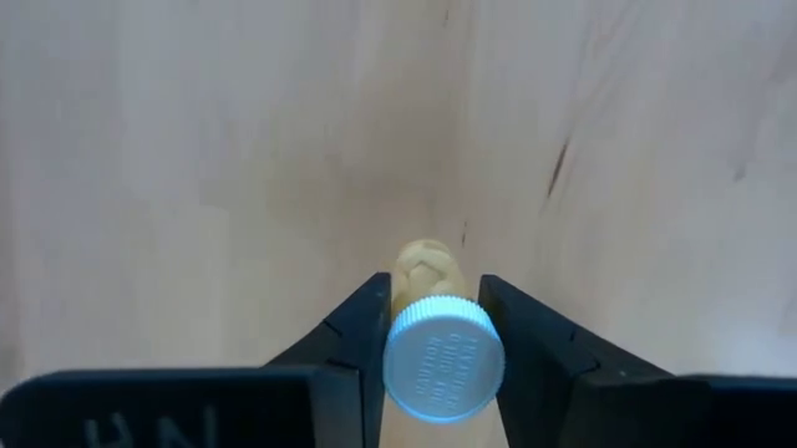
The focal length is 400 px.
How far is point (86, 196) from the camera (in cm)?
16.8
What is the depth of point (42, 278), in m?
0.174
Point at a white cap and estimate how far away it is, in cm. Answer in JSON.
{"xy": [443, 350], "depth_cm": 7.6}
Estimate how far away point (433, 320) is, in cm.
7.4
